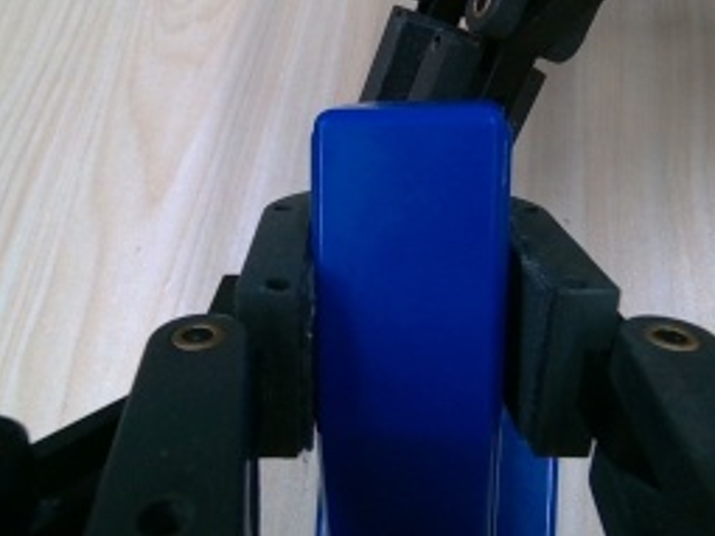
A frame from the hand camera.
Operator: Depth reading at the surface at [365, 475]? Answer in cm. Answer in JSON.
Robot: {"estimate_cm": 8.1}
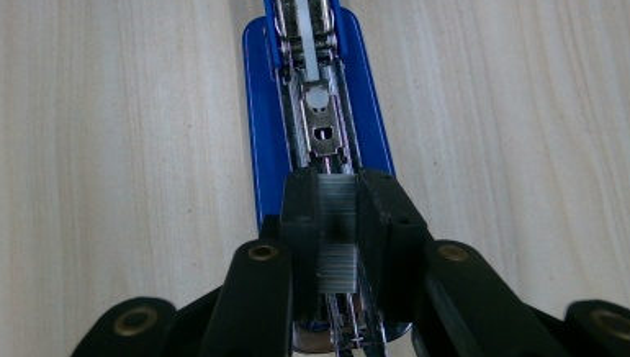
Operator: Depth reading at the surface at [406, 59]? Answer in cm. Answer in JSON.
Robot: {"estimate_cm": 15.4}
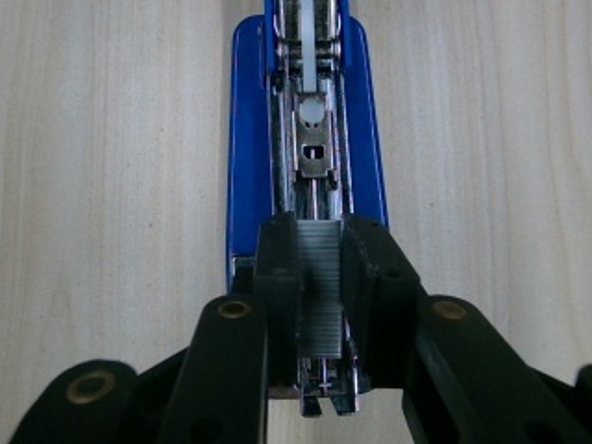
Operator: Depth reading at the surface at [121, 60]? Answer in cm. Answer in JSON.
Robot: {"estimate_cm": 14.7}
